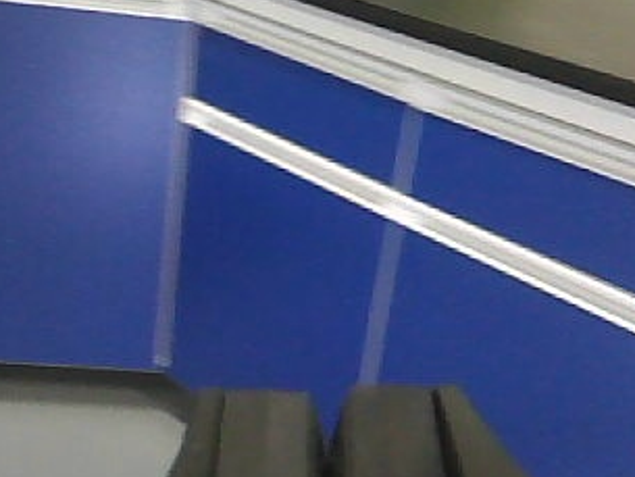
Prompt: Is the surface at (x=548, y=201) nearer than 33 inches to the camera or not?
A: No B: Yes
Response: A

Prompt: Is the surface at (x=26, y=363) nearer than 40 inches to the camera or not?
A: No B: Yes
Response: A

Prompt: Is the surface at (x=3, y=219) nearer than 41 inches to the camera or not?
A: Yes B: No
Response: B

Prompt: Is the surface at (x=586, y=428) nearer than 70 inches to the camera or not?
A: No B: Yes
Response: B

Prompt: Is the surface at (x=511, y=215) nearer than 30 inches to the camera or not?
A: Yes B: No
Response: B

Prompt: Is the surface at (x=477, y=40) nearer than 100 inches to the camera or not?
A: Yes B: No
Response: A

